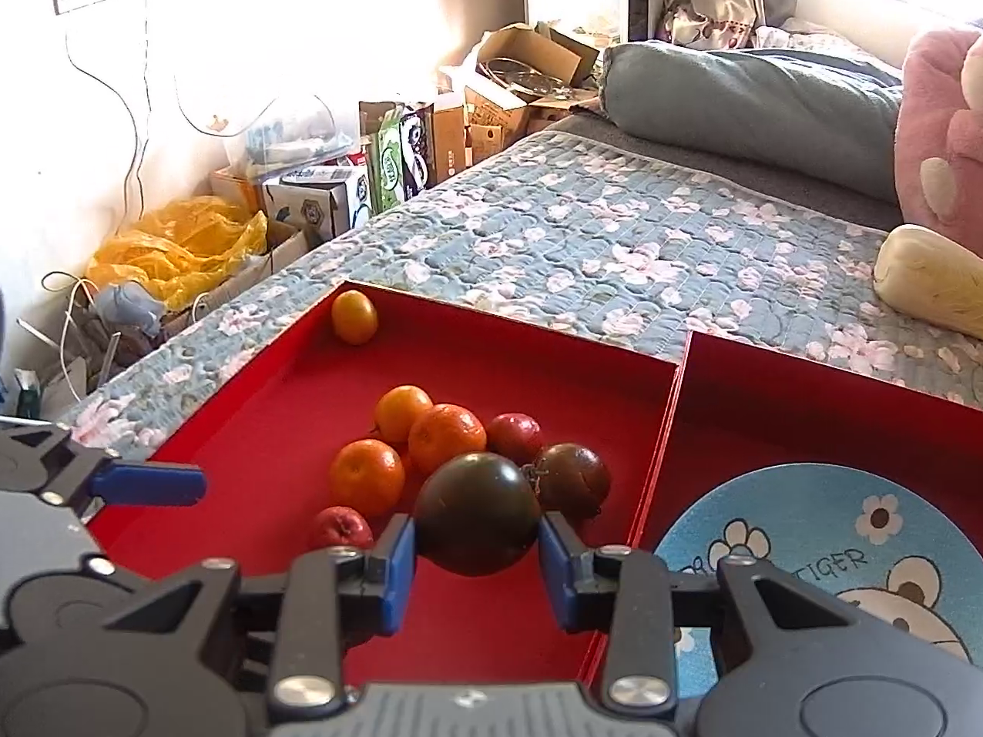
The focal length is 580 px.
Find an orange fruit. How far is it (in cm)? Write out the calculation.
Location: (368, 471)
Opposite edges: (332, 463), (402, 489)
Size in pixels = √((402 − 332)² + (489 − 463)²) = 75 px
True size ≈ 3.7 cm
Distance from the camera = focal length × true size / size in pixels = 580 × 3.7 / 75 = 28.6 cm
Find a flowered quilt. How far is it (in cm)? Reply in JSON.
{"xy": [578, 235], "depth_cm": 50.9}
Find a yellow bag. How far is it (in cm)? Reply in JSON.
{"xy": [188, 246], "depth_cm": 110.1}
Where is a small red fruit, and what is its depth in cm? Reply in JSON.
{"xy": [513, 437], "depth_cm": 29.3}
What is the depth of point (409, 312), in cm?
39.4
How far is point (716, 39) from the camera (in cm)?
168.9
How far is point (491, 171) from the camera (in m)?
0.630
